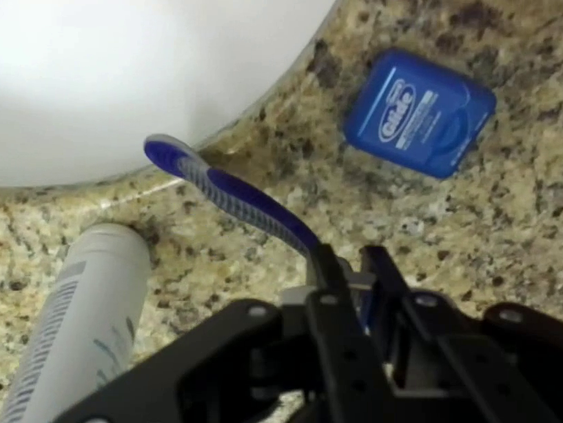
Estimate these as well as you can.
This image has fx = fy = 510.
(1) How far back from the lens is the counter @ 221,270? A rough figure will do.
Solution: Estimated at 0.25 m.
(2) Tell me how far into the scene the stick shaver @ 256,209 sits, measured from the camera. A rough figure will do.
Solution: Roughly 0.18 m from the viewpoint.
(3) I'd like to know the distance between the point at 55,135 and the point at 400,47. A rough figure will do.
Solution: approx 0.15 m
(4) how far away is the point at 532,92 from the camera in this shot
A rough figure will do.
Solution: 0.22 m from the camera.
(5) From the camera, how far is the point at 454,336? A rough figure will do.
Solution: Close to 0.11 m.
